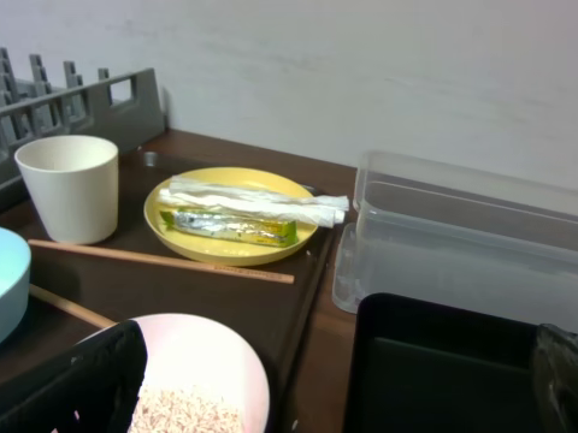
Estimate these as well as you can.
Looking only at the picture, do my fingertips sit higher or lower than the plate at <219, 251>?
Lower

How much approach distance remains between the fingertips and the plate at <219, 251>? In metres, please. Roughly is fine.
0.26 metres

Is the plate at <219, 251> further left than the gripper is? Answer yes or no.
Yes

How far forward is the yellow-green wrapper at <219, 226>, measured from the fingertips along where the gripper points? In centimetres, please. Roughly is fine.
27 centimetres

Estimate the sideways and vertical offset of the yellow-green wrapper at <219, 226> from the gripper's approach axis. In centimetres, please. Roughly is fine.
Left: 11 centimetres, then down: 10 centimetres

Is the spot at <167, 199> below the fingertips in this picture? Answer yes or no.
No

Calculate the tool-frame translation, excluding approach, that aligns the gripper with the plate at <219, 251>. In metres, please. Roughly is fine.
Left: 0.11 metres, then down: 0.12 metres

